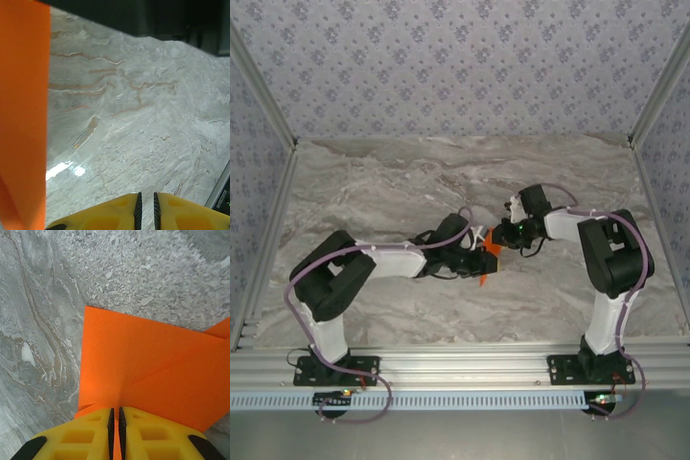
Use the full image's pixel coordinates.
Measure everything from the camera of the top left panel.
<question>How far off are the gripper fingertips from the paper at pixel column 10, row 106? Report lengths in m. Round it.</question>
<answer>Measured from the fingertips, the paper at pixel column 10, row 106 is 0.07 m away.</answer>
